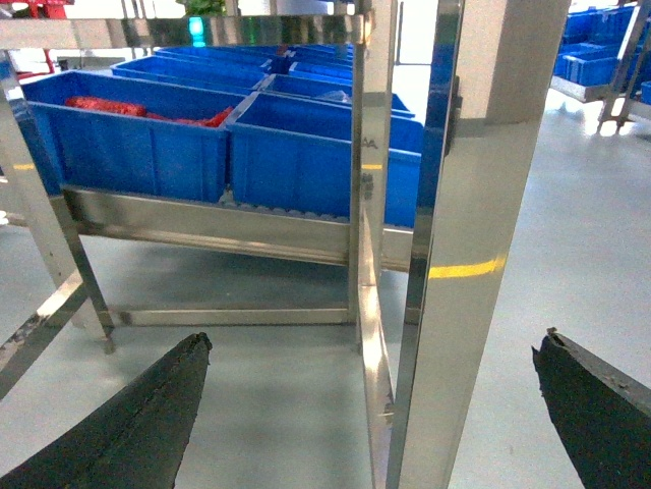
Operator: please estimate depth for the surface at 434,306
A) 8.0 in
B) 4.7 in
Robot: A)
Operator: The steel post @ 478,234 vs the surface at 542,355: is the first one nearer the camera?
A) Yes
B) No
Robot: B)
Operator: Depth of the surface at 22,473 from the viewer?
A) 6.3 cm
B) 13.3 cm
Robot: A)
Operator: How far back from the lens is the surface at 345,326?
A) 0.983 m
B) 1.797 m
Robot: A)
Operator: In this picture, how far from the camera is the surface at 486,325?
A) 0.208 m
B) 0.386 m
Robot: A)
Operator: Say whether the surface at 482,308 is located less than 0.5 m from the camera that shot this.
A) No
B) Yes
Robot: B)
